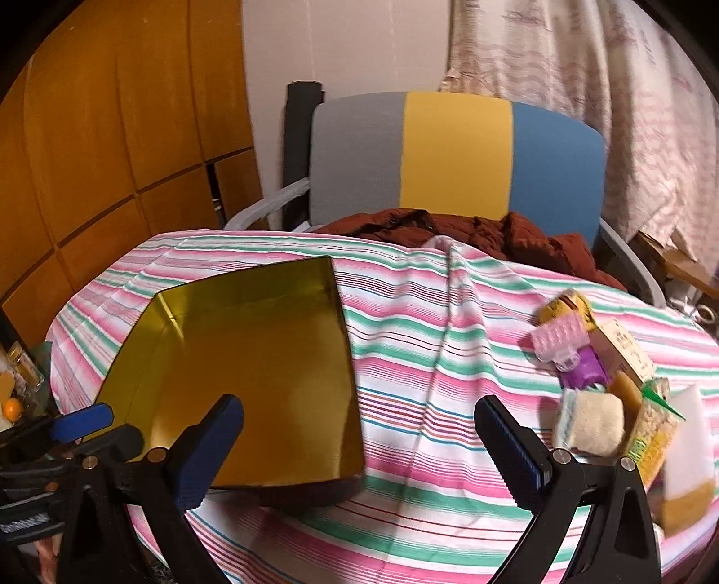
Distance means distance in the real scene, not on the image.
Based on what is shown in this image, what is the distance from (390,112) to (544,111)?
559 mm

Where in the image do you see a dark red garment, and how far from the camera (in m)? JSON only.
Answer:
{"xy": [494, 238], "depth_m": 0.673}

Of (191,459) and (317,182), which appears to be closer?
(191,459)

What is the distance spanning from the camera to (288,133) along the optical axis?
1.018m

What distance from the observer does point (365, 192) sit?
3.118 ft

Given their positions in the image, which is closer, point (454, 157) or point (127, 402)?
point (127, 402)

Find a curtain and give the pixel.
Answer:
[607, 89]

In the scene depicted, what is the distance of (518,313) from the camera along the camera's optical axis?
1.069 feet

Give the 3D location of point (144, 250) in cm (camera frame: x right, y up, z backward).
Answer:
(-64.3, 19.2, -63.3)

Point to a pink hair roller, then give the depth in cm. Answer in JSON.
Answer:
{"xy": [561, 341], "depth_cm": 23.5}

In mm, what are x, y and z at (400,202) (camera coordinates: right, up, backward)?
(150, 399, -919)

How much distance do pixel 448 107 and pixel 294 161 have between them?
692 millimetres

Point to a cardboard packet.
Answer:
(625, 350)

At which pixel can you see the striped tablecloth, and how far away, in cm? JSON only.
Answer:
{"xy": [427, 341], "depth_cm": 29.4}

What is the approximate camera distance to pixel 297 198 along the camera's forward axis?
3.702ft

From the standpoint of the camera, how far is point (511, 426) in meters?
0.083

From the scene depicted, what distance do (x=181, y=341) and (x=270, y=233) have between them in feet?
1.081

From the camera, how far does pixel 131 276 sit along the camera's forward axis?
511 mm

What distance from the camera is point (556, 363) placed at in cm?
24.2

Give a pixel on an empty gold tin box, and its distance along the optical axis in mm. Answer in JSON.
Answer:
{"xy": [251, 381], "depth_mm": 266}

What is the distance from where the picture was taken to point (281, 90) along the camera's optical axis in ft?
3.329

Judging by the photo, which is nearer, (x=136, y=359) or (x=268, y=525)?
(x=268, y=525)

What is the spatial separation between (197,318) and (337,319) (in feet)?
0.693
